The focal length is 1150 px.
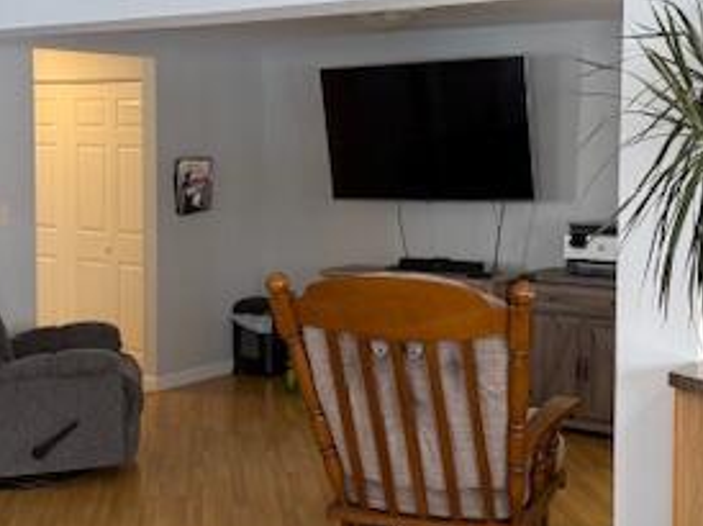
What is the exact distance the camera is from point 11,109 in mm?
5998

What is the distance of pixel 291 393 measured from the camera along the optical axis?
684 cm

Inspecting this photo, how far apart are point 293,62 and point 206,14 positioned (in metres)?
3.48

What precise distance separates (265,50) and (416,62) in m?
1.19

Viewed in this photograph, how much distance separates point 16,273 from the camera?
6.11m

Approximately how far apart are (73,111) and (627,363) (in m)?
4.91

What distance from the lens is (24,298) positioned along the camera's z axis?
6162mm

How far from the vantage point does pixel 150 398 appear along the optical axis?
682 centimetres

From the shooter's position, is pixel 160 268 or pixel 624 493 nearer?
pixel 624 493

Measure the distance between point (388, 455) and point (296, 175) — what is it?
4291mm

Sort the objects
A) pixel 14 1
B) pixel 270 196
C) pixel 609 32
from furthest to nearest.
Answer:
pixel 270 196
pixel 609 32
pixel 14 1

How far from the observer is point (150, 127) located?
684cm

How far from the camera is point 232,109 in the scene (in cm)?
740

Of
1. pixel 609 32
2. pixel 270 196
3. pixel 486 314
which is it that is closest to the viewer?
pixel 486 314

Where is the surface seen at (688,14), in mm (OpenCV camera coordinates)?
(873, -644, 2902)

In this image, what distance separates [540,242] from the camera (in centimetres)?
666

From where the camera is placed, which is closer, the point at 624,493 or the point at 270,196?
the point at 624,493

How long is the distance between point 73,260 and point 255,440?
221 cm

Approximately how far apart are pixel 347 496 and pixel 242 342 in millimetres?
3713

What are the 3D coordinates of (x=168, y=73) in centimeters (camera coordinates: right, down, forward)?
(-109, -114, 690)

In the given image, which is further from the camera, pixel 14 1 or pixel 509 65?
pixel 509 65

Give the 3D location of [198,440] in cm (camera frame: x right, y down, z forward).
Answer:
(-76, 89, 588)

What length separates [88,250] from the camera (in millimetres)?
7315
